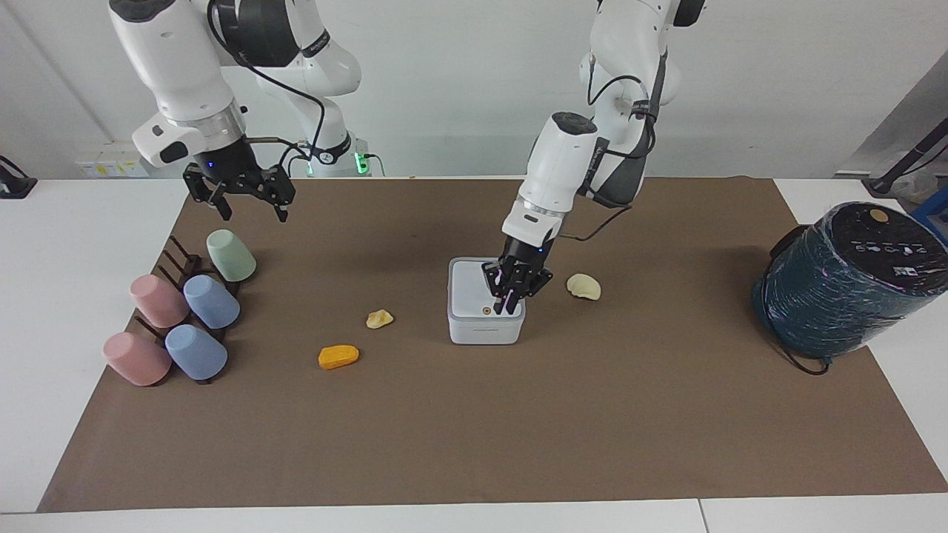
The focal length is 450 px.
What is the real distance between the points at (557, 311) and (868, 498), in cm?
63.5
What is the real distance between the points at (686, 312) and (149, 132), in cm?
101.3
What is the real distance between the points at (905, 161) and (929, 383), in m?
0.60
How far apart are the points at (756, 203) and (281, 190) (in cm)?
117.3
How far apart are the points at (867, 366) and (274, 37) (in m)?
1.24
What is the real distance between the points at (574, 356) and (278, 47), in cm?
75.0
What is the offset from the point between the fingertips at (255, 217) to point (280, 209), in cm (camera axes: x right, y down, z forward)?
5.1, -0.9, -2.4
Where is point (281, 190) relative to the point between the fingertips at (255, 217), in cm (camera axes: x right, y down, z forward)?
6.9, -3.3, -6.5
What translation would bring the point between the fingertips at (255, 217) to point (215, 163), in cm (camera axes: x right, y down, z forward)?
1.1, -5.8, -13.6
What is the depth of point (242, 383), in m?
0.90
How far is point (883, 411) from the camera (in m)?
0.90
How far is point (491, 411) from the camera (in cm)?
87.6
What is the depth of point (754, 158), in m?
2.07
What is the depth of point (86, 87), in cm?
163.1
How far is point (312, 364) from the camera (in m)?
0.92
